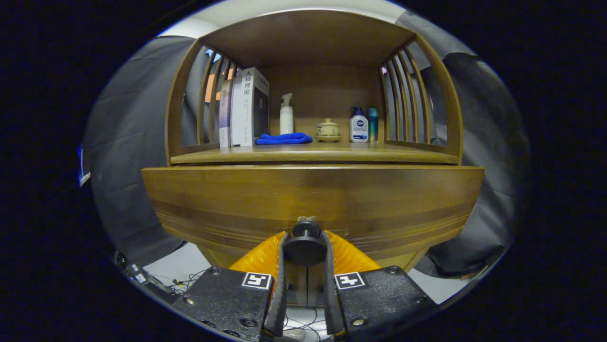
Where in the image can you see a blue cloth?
(283,138)

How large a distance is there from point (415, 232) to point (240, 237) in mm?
215

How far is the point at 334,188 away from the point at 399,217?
86mm

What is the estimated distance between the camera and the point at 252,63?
393 mm

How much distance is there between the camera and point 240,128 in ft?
1.193

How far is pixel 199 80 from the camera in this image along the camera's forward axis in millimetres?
576

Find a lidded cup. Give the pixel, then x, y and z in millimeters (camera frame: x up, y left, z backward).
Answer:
(327,129), at (146, -58, -434)

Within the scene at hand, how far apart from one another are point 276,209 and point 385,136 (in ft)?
1.626

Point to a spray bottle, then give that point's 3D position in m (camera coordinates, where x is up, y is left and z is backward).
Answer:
[286,114], at (0.218, 0.068, -0.458)

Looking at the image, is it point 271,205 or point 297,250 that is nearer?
point 297,250

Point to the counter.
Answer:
(312, 154)

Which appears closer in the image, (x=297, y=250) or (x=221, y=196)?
(x=297, y=250)

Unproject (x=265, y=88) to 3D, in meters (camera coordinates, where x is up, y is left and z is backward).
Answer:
(0.329, 0.143, -0.430)

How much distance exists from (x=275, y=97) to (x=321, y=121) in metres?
0.200

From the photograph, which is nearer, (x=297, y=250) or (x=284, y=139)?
(x=297, y=250)

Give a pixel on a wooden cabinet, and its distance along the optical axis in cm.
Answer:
(312, 95), 47.7 cm

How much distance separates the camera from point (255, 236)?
150 mm

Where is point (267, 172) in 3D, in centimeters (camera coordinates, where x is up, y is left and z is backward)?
(0.1, 3.6, -13.4)

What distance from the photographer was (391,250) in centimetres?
14.9

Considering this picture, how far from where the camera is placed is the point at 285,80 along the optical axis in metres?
0.461

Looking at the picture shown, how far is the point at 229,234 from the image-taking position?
15.2 cm

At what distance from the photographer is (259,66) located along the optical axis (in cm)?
42.1
